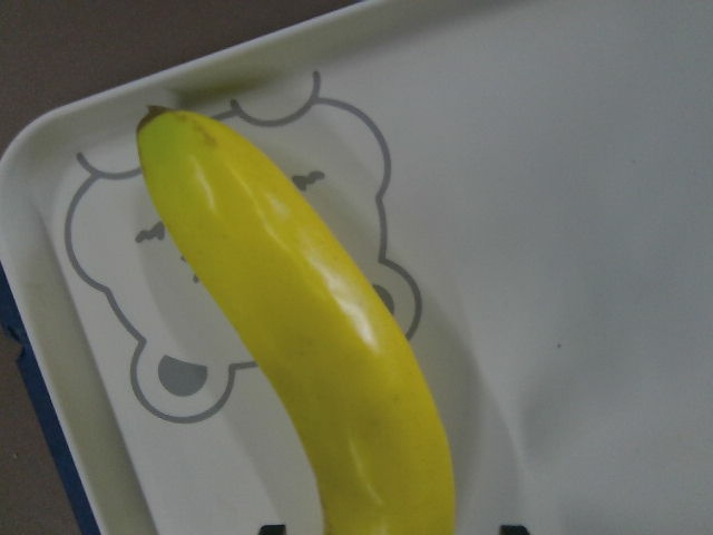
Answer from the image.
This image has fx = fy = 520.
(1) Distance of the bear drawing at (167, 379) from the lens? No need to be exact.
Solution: That's 7 inches.
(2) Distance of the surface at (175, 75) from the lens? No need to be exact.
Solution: That's 6 inches.
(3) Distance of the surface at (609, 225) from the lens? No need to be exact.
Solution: That's 7 inches.
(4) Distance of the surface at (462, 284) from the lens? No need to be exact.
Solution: That's 7 inches.
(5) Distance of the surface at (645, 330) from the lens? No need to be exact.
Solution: That's 7 inches.
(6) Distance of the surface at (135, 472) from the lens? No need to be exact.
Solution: That's 7 inches.
